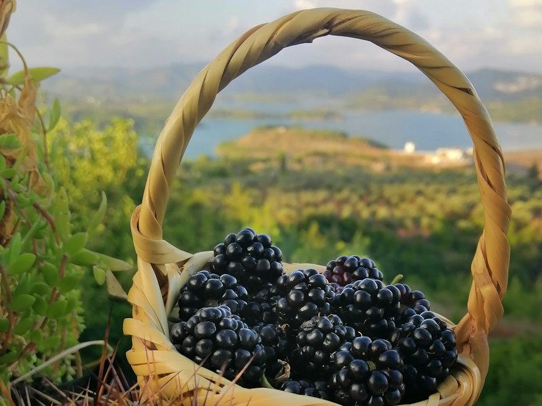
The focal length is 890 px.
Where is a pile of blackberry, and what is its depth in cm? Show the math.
Position in the image: (311, 326)
Edges: (180, 296), (454, 361)
Size in the image = √((454 - 180)² + (361 - 296)²) = 282 px
Physical size ≈ 8.5 cm
Distance from the camera = focal length × physical size / size in the image = 890 × 8.5 / 282 = 26.8 cm
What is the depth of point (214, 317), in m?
0.256
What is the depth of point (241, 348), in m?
0.252
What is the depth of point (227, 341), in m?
0.249
